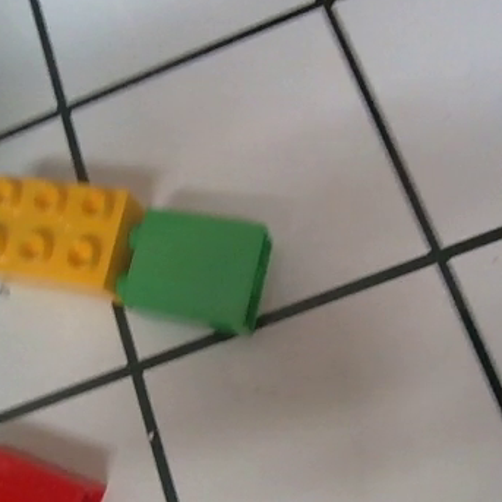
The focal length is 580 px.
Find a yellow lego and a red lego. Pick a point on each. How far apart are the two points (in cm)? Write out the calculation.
Yellow lego: at (53, 233), depth ~ 17.5 cm
Red lego: at (10, 491), depth ~ 16.5 cm
Offset in the image plane ~ 7.6 cm
Depth offset = 17.5 - 16.5 = 1.0 cm
Total distance = sqrt(offset in the image plane**2 + depth offset**2) = sqrt(7.6**2 + 1.0**2) = 7.7 cm
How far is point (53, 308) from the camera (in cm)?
19.2
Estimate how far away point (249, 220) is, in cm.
18.7
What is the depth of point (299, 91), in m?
0.193
